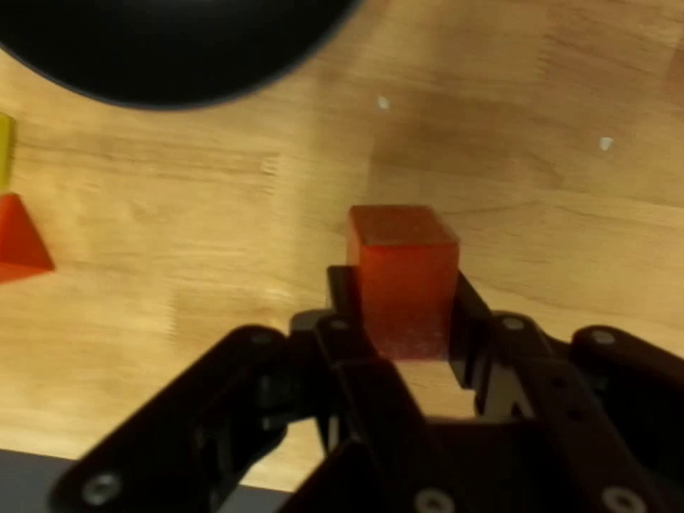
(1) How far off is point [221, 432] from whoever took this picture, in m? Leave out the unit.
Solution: 0.099
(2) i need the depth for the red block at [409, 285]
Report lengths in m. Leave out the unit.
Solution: 0.148
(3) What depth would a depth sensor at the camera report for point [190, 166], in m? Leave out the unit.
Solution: 0.258
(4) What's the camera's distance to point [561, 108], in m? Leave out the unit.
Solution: 0.247
